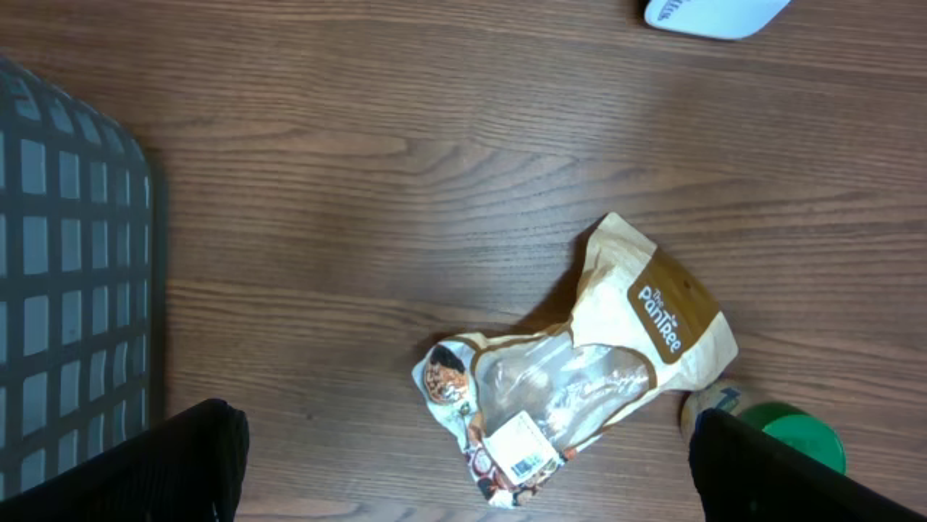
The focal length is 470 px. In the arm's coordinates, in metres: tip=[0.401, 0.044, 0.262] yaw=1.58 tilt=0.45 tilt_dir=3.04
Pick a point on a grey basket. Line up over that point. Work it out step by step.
Grey basket: at (76, 168)
Going straight down, the gripper lands at: (444, 302)
Gap right in the picture ≈ -0.187 m
Gap up in the picture ≈ 0.076 m
Picture right, in the arm's axes = (cos(yaw), sin(yaw)) = (cos(1.58), sin(1.58)) = (-0.009, 1.000)
Picture up, in the arm's axes = (-sin(yaw), cos(yaw)) = (-1.000, -0.009)
Move = gap right · picture right + gap up · picture up = -0.187 · (-0.009, 1.000) + 0.076 · (-1.000, -0.009) = (-0.074, -0.188) m
New position = tip + move = (0.401, 0.044) + (-0.074, -0.188) = (0.327, -0.144) m
Distance to move = √((-0.074)² + (-0.188)²) = 0.202 m
Lined up already (within 0.02 m)? 0.202 ≥ 0.02, so no
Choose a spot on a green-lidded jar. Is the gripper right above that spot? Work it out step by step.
Green-lidded jar: at (793, 427)
Going straight down, the gripper lands at: (444, 302)
Gap right in the picture ≈ 0.219 m
Gap up in the picture ≈ -0.070 m
Picture right, in the arm's axes = (cos(yaw), sin(yaw)) = (cos(1.58), sin(1.58)) = (-0.009, 1.000)
Picture up, in the arm's axes = (-sin(yaw), cos(yaw)) = (-1.000, -0.009)
Move = gap right · picture right + gap up · picture up = 0.219 · (-0.009, 1.000) + (-0.070) · (-1.000, -0.009) = (0.068, 0.220) m
New position = tip + move = (0.401, 0.044) + (0.068, 0.220) = (0.469, 0.264) m
Distance to move = √(0.068² + 0.220²) = 0.230 m
Lined up (within 0.02 m)? 0.230 ≥ 0.02, so no
